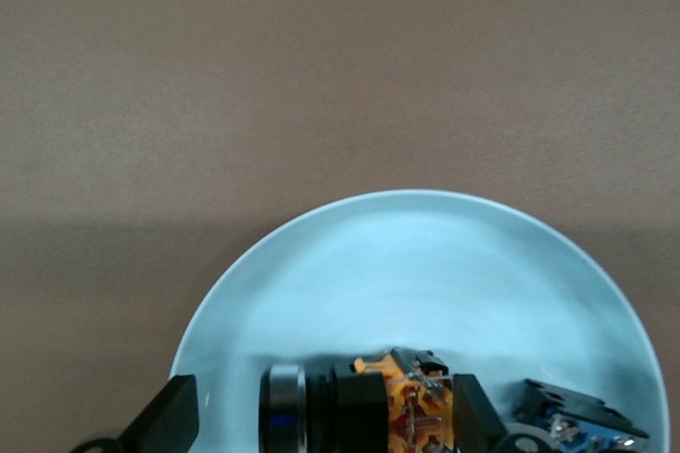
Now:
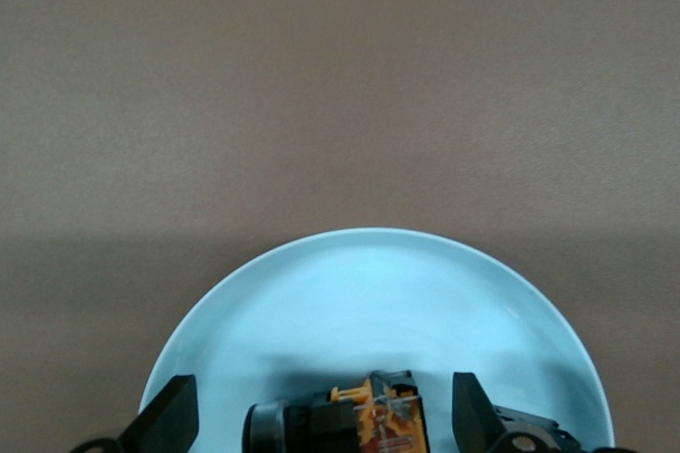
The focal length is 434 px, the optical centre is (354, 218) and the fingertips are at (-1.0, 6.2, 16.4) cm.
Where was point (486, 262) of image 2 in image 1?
[536, 229]
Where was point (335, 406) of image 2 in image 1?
[363, 378]
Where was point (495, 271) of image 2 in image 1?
[546, 239]
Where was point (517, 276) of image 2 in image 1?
[569, 243]
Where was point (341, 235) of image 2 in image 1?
[378, 198]
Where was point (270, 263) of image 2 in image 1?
[303, 229]
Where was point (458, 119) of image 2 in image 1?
[505, 79]
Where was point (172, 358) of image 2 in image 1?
[195, 339]
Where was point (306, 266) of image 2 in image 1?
[340, 232]
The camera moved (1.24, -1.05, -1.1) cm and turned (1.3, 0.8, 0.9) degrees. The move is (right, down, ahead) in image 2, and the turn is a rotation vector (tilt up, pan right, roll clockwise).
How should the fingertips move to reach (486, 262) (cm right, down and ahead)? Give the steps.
Same point in image 1: (536, 229)
Lens distortion: small
Corrected for the turn = (536, 229) rotated by (-1.3, -0.8, -0.9) degrees = (529, 236)
Parallax in x = 529 - 486 = 43 px
Pixels from centre = 529 - 354 = 175 px
Depth = (focal length * move right - pixels from centre * move ahead) / parallax = (434 * 1.24 - 175 * (-1.1)) / 43 = (538.16 - (-192.5)) / 43 = 730.66 / 43 = 17.0 cm
Right of the camera = (x - centre x) * depth / focal length = (486 - 354) * 17.0 / 434 = 5.2 cm
Down from the camera = (y - centre y) * depth / focal length = (262 - 218) * 17.0 / 434 = 1.7 cm
Offset = (right, down, depth) - fingertips = (5.2, 1.7, 17.0) - (-1.0, 6.2, 16.4) = (6.2, -4.5, 0.6) cm
Between the fingers? no
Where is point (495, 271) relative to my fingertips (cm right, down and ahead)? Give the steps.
Same point in image 1: (546, 239)
Lens distortion: small
Corrected for the turn = (546, 239) rotated by (-1.3, -0.8, -0.9) degrees = (539, 246)
Parallax in x = 539 - 495 = 44 px
Pixels from centre = 539 - 354 = 185 px
Depth = (focal length * move right - pixels from centre * move ahead) / parallax = (434 * 1.24 - 185 * (-1.1)) / 44 = (538.16 - (-203.5)) / 44 = 741.66 / 44 = 16.9 cm
Right of the camera = (x - centre x) * depth / focal length = (495 - 354) * 16.9 / 434 = 5.5 cm
Down from the camera = (y - centre y) * depth / focal length = (271 - 218) * 16.9 / 434 = 2.1 cm
Offset = (right, down, depth) - fingertips = (5.5, 2.1, 16.9) - (-1.0, 6.2, 16.4) = (6.5, -4.1, 0.5) cm
Between the fingers? no
